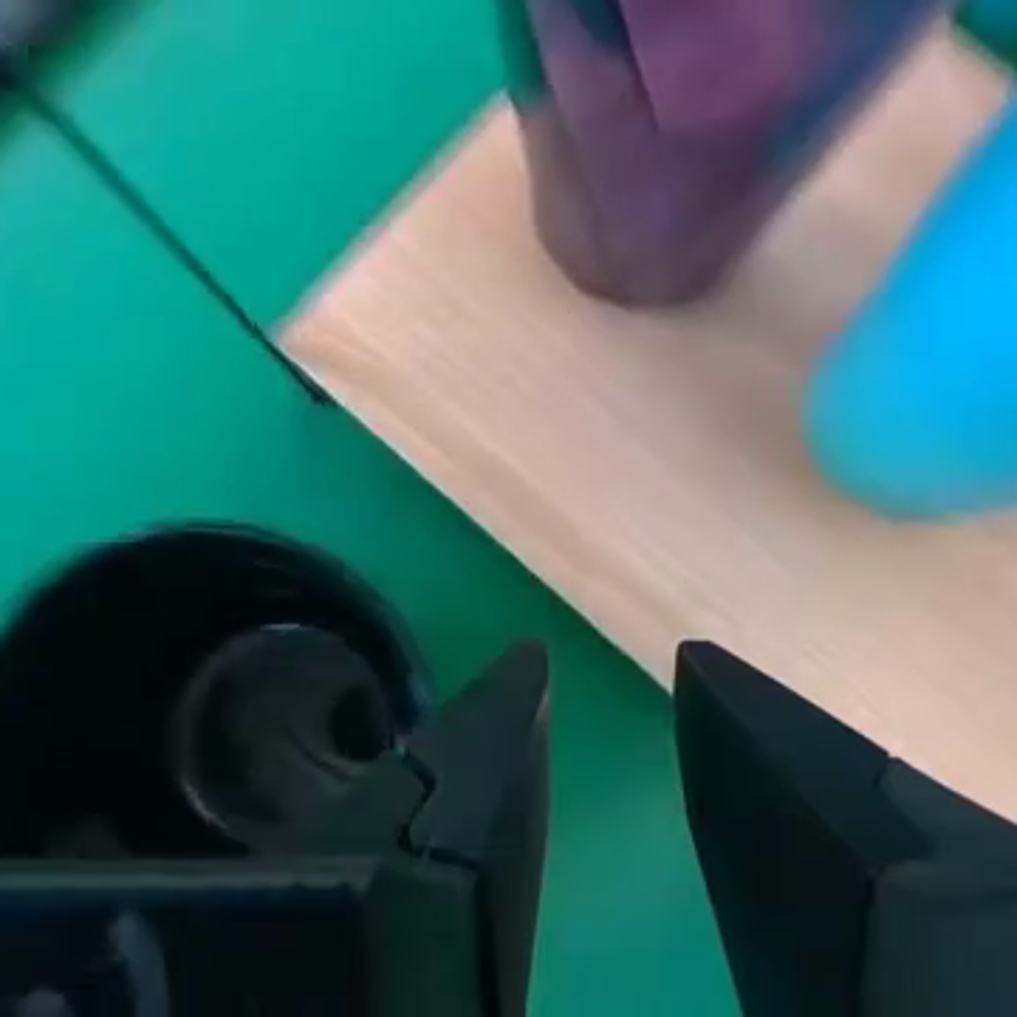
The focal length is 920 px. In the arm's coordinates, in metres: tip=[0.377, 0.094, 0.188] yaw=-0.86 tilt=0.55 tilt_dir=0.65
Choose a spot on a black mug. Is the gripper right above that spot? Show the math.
Black mug: pixel (187, 704)
Going straight down, the gripper lands at: (546, 696)
Gap right in the picture: about -0.108 m
Gap up in the picture: about -0.003 m
Picture right, in the arm's axes = (cos(yaw), sin(yaw)) = (cos(-0.86), sin(-0.86)) = (0.652, -0.758)
Picture up, in the arm's axes = (-sin(yaw), cos(yaw)) = (0.758, 0.652)
Move = gap right * picture right + gap up * picture up = -0.108 * (0.652, -0.758) + (-0.003) * (0.758, 0.652) = (-0.073, 0.080) m
New position = tip + move = (0.377, 0.094) + (-0.073, 0.080) = (0.304, 0.174) m
Length of the move = sqrt((-0.073)^2 + 0.080^2) = 0.108 m
Lined up (within 0.02 m)? 0.108 >= 0.02, so no
